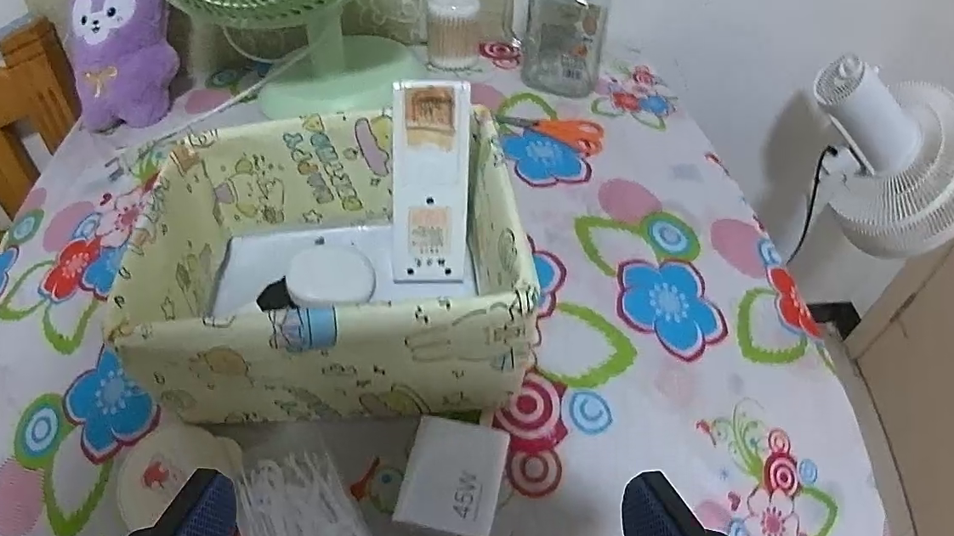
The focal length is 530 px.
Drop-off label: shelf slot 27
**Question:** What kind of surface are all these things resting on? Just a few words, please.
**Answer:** A table with a floral cloth

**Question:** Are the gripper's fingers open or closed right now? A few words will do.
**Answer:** Open, fingers apart

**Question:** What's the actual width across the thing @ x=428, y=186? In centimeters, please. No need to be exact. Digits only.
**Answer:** 4

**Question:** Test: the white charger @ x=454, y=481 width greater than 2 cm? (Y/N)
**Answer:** Y

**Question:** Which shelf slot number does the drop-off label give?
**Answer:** The label gives shelf slot 27.

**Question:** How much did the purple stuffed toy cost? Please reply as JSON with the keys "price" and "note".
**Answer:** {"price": null, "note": "The photo doesn't show what the toy cost."}

